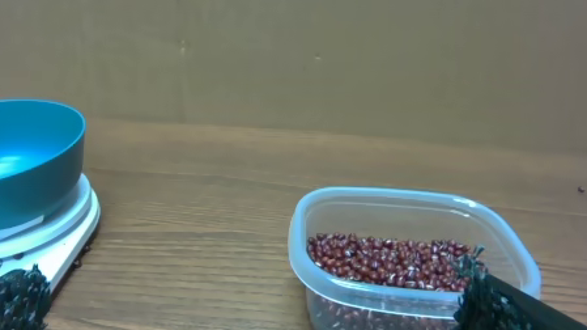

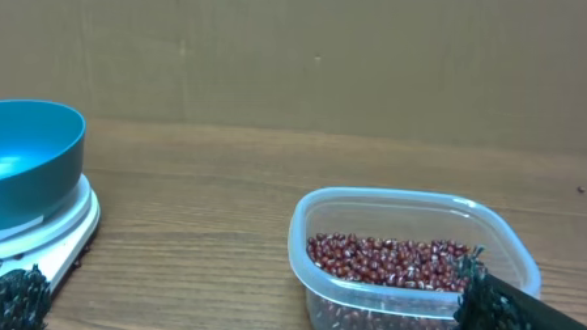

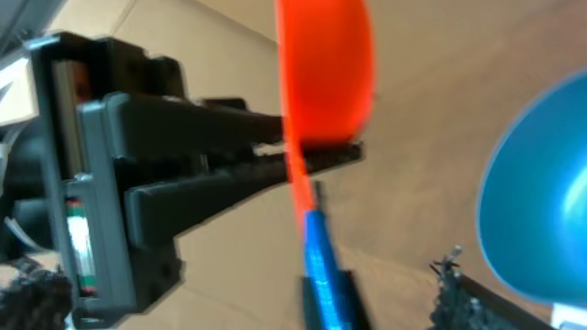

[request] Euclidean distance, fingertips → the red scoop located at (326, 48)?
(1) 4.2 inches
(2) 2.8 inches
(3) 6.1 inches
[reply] 2
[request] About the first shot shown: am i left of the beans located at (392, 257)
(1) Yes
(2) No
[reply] 1
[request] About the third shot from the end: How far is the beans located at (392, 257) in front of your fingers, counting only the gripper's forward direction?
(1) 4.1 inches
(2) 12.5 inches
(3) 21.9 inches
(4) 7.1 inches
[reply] 4
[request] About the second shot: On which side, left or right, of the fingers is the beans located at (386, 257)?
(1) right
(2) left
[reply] 1
